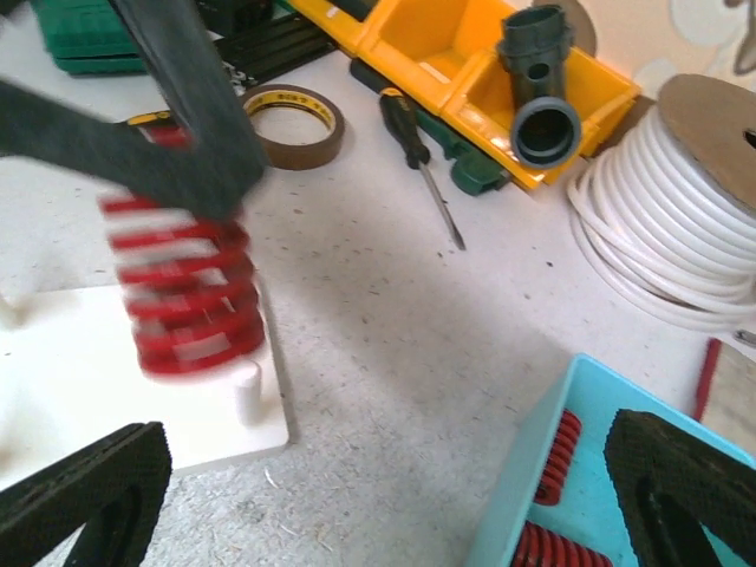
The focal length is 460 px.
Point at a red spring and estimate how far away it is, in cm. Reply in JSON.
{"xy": [568, 431], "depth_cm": 27.0}
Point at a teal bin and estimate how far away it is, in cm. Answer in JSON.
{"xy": [586, 516], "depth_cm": 27.1}
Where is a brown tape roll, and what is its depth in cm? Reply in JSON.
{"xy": [308, 156], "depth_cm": 38.9}
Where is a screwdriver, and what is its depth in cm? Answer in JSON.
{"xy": [399, 121], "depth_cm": 43.4}
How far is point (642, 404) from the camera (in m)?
0.254
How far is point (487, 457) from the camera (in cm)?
28.2
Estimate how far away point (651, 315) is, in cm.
38.7
